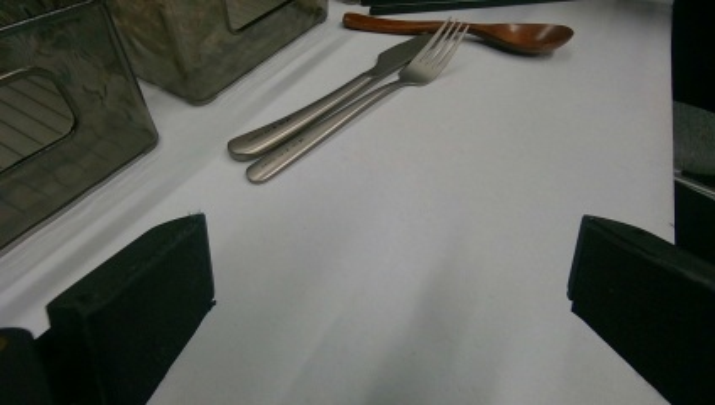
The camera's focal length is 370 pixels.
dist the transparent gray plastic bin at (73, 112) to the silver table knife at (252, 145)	0.079 meters.
